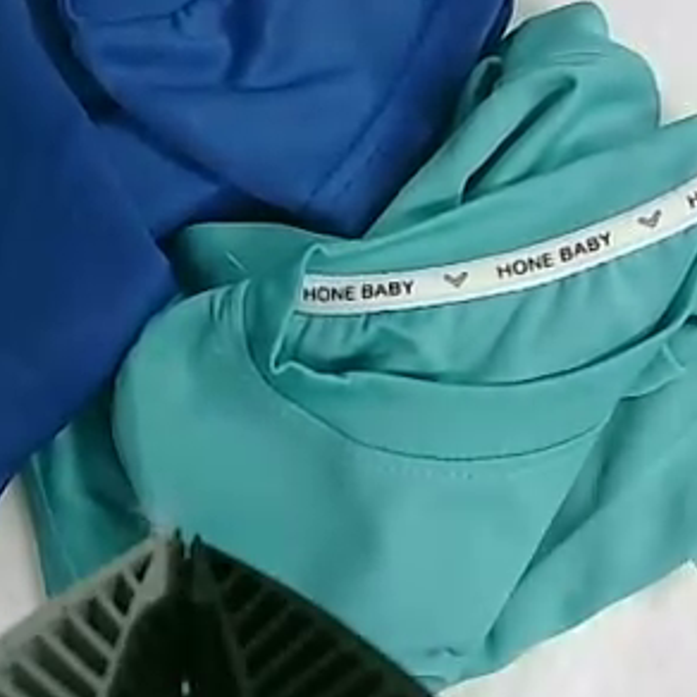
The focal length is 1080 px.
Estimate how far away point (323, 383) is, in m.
0.27
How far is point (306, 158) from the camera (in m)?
0.30
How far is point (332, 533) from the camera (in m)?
0.27
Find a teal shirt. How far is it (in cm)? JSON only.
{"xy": [476, 416], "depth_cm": 26.2}
